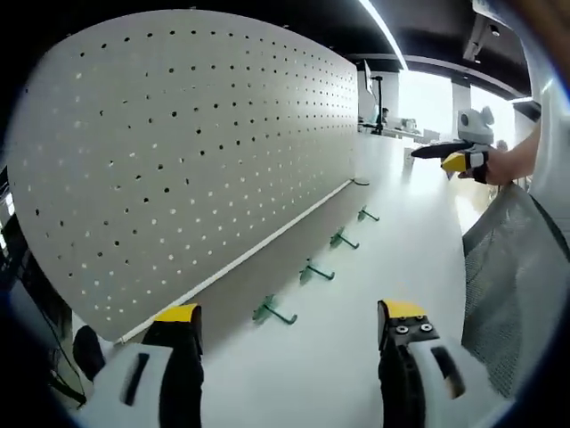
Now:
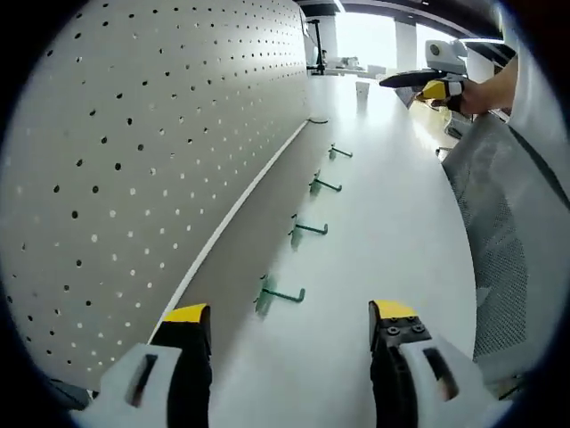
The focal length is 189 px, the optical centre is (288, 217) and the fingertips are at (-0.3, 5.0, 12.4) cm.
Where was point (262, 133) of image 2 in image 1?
[304, 185]
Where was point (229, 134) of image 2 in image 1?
[276, 180]
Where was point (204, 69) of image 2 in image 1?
[263, 108]
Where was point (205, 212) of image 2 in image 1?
[227, 245]
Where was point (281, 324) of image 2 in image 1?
[271, 336]
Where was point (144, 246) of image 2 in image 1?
[170, 253]
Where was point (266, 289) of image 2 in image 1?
[267, 306]
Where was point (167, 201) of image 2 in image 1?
[198, 226]
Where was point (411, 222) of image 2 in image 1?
[413, 285]
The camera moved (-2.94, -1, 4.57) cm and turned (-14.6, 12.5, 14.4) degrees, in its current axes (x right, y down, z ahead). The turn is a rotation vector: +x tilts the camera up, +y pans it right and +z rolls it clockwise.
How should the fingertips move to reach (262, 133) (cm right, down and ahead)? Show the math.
Same point in image 1: (304, 185)
Lens distortion: too large to triangulate
Depth by eye ≈ 28.9 cm
Right of the camera ≈ -4.3 cm
Down from the camera ≈ -14.0 cm
Offset = (right, down, depth) − fingertips = (-4.3, -14.0, 28.9) − (-0.3, 5.0, 12.4) = (-4.0, -19.0, 16.5) cm
Between the fingers? no
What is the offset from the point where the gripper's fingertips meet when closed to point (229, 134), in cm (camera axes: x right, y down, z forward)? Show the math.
Same point in image 1: (276, 180)
Lens distortion: too large to triangulate
Depth by eye ≈ 21.5 cm
Right of the camera ≈ -7.5 cm
Down from the camera ≈ -10.6 cm
Offset = (right, down, depth) − fingertips = (-7.5, -10.6, 21.5) − (-0.3, 5.0, 12.4) = (-7.2, -15.6, 9.1) cm
Between the fingers? no
